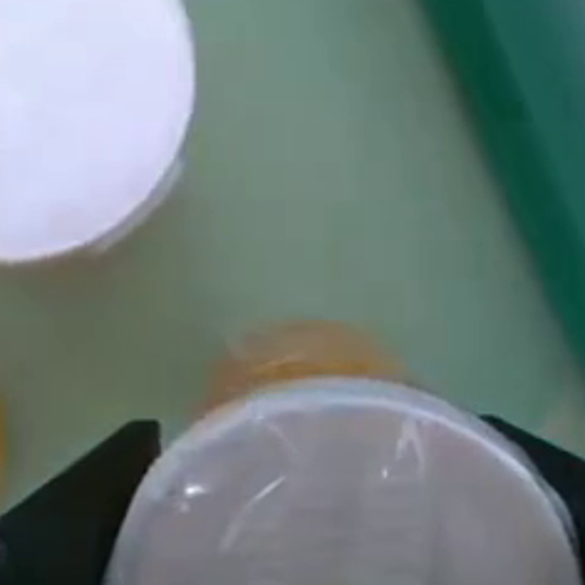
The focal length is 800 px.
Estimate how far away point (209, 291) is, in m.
0.167
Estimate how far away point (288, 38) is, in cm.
16.5
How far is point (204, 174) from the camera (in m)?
0.165
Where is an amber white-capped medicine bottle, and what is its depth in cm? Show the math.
Location: (338, 583)
Endpoints: (115, 547), (576, 547)
Size in pixels = 576 - 115 = 461 px
Physical size ≈ 4.2 cm
Distance = focal length * physical size / size in pixels = 800 * 4.2 / 461 = 7.3 cm
